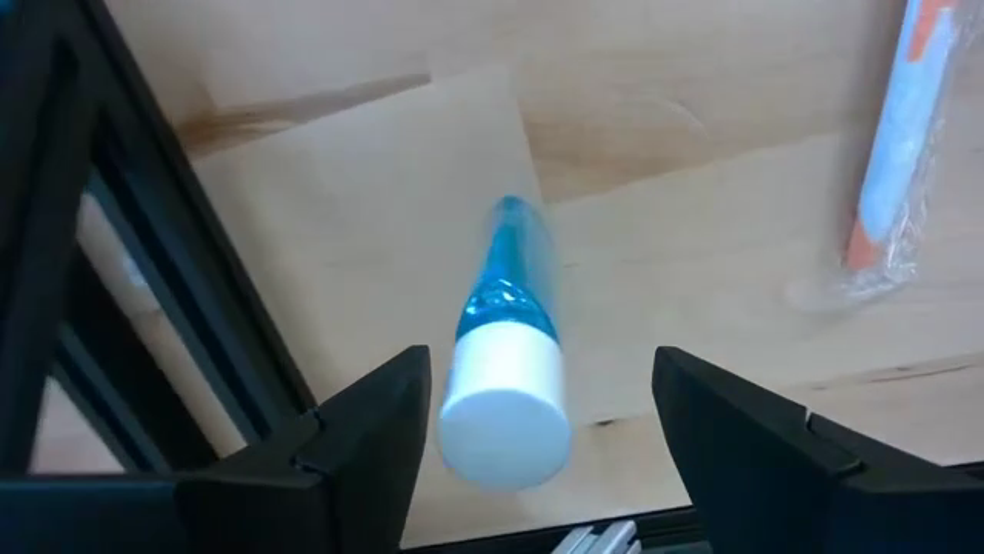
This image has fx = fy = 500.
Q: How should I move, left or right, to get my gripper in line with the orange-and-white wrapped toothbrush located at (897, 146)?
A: Confirmed: right.
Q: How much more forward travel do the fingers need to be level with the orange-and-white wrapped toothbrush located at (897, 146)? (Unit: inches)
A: Roughly 1.8 in ahead of the tips.
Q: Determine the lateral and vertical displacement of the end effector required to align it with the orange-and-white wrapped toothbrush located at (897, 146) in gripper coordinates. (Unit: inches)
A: It's 4.0 in to the right and 1.7 in up in the gripper's frame.
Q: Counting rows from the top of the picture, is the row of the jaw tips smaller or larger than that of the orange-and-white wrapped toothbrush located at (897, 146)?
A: The row number is larger for the jaw tips.
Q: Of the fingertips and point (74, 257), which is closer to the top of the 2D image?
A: Point (74, 257) is nearer the top of the 2D image than the fingertips.
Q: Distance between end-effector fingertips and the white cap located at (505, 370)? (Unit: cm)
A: roughly 2.7 cm
